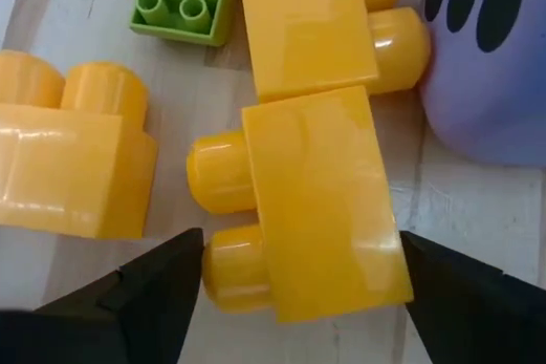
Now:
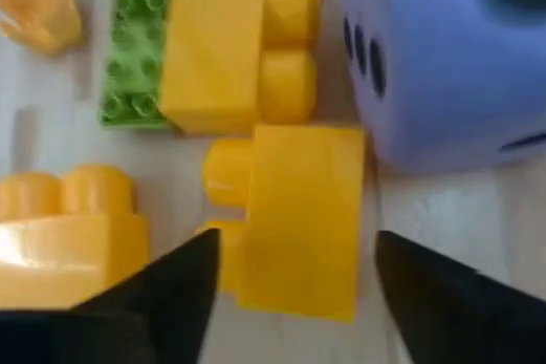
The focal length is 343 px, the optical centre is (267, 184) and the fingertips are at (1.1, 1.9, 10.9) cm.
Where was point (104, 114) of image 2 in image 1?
[137, 7]
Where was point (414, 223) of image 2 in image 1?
[449, 213]
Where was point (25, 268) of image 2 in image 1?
[1, 162]
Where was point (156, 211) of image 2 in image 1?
[168, 141]
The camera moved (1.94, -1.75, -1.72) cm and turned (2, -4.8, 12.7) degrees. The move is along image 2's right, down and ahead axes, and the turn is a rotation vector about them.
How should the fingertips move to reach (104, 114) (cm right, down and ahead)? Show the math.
In image 1: (137, 7)
Lens distortion: small
Corrected for the turn = (137, 7) rotated by (-2, 4.8, -12.7) degrees = (138, 55)
Parallax in y = 55 - 114 = -59 px
Pixels from centre = 55 - 184 = -129 px
Depth = (focal length · move down - pixels from centre · move ahead) / parallax = (343 · (-1.75) - (-129) · (-1.72)) / (-59) = (-600.25 - 221.88) / (-59) = -822.13 / (-59) = 13.9 cm
Right of the camera = (x - centre x) · depth / focal length = (104 - 267) · 13.9 / 343 = -6.6 cm
Down from the camera = (y - centre y) · depth / focal length = (114 - 184) · 13.9 / 343 = -2.8 cm
Offset = (right, down, depth) - fingertips = (-6.6, -2.8, 13.9) - (1.1, 1.9, 10.9) = (-7.7, -4.7, 3.0) cm
If I closed now, would that point be between the fingertips? no
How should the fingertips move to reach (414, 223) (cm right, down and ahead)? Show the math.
In image 1: (449, 213)
Lens distortion: small
Corrected for the turn = (449, 213) rotated by (-2, 4.8, -12.7) degrees = (491, 181)
Parallax in x = 491 - 414 = 77 px
Pixels from centre = 491 - 267 = 224 px
Depth = (focal length · move right - pixels from centre · move ahead) / parallax = (343 · 1.94 - 224 · (-1.72)) / 77 = (665.42 - (-385.28)) / 77 = 1050.7 / 77 = 13.6 cm
Right of the camera = (x - centre x) · depth / focal length = (414 - 267) · 13.6 / 343 = 5.8 cm
Down from the camera = (y - centre y) · depth / focal length = (223 - 184) · 13.6 / 343 = 1.5 cm
Offset = (right, down, depth) - fingertips = (5.8, 1.5, 13.6) - (1.1, 1.9, 10.9) = (4.7, -0.4, 2.7) cm
If I closed now, would that point be between the fingertips? no
